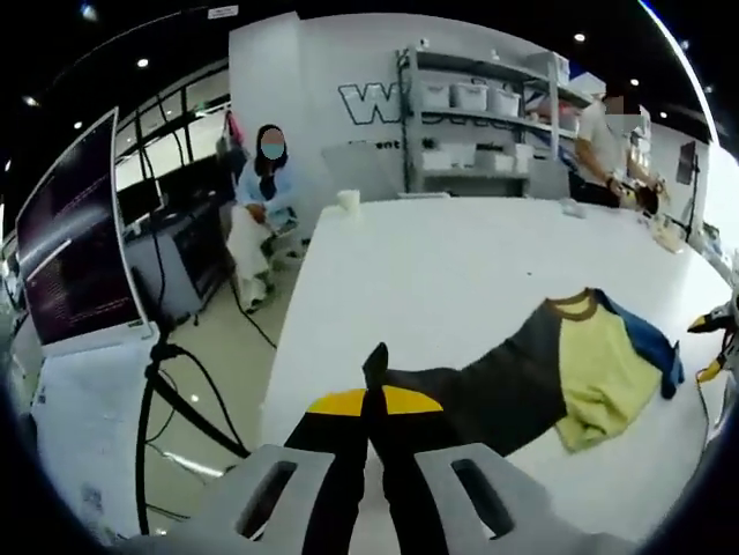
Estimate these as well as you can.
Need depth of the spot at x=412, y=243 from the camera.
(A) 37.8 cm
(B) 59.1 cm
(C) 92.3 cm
B
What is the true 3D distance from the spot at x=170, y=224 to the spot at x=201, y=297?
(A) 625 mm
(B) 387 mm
A
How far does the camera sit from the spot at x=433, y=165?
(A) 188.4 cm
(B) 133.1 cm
A
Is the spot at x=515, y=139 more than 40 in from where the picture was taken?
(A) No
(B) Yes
B
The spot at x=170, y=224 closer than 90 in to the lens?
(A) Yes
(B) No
A
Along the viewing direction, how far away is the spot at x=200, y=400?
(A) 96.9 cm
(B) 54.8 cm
A
